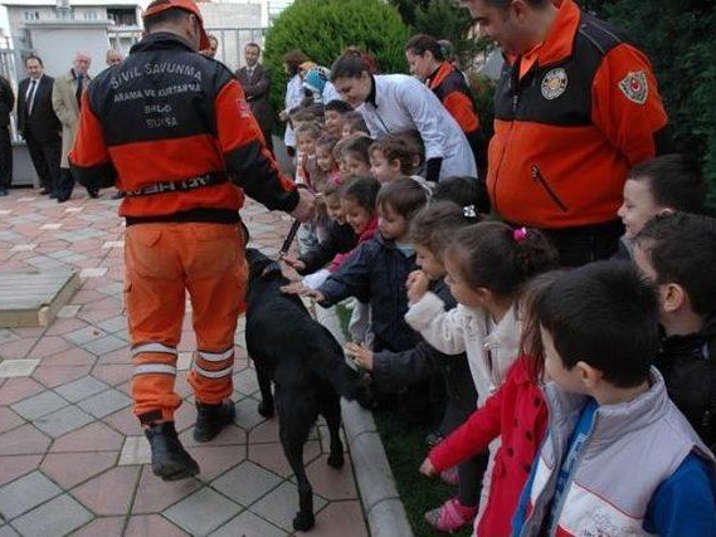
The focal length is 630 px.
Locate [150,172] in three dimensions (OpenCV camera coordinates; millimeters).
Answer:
(-923, -425, 2795)

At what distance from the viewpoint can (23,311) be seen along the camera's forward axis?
467cm

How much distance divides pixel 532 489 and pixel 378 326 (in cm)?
161

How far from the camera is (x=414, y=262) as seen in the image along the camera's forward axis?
3.04 meters

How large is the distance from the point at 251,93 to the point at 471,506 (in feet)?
26.9

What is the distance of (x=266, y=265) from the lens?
11.0ft

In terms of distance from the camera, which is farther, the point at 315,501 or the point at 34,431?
the point at 34,431

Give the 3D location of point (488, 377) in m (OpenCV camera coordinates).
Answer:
(0.45, 0.38, 2.19)

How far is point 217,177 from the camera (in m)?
2.91

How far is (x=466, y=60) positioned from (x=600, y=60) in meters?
7.73

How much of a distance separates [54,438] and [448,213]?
7.85 feet

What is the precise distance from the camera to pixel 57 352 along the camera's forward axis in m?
4.31

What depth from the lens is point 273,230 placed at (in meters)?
7.51

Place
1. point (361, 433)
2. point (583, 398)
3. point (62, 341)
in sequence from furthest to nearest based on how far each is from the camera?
point (62, 341), point (361, 433), point (583, 398)

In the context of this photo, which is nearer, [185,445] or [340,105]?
[185,445]

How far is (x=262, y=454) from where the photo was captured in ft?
10.4

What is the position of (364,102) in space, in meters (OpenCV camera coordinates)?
(0.04, -1.18, 4.49)

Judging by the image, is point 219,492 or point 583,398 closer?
point 583,398

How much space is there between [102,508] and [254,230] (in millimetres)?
4978

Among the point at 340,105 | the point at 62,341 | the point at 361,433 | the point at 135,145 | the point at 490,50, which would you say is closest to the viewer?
the point at 135,145

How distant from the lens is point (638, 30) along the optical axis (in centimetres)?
438

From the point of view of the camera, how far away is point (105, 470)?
305cm

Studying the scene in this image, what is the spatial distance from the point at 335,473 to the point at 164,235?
4.53 ft
